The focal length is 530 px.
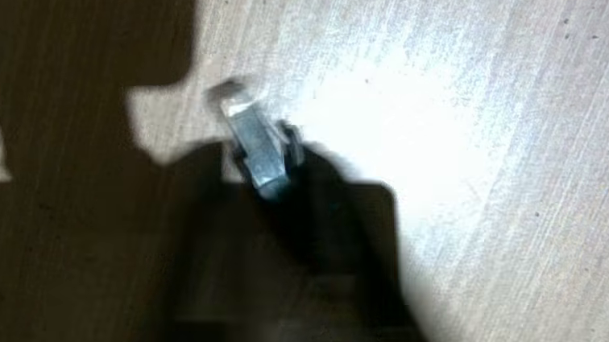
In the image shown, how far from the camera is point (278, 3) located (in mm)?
120

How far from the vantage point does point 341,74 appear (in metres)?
0.126

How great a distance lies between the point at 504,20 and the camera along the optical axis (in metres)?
0.130

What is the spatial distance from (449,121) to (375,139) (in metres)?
0.018

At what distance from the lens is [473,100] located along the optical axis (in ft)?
0.433

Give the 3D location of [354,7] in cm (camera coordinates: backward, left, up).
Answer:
(-12.3, -1.1, 3.7)

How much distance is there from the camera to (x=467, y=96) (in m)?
0.132

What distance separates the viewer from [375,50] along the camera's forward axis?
0.413 ft

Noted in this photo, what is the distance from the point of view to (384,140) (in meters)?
0.131

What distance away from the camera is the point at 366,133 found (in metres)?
0.129

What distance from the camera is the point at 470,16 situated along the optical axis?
0.128 m

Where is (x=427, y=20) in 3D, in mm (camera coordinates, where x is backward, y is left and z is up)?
(-127, -28, 35)

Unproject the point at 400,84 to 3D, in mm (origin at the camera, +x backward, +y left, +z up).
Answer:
(-129, -22, 20)
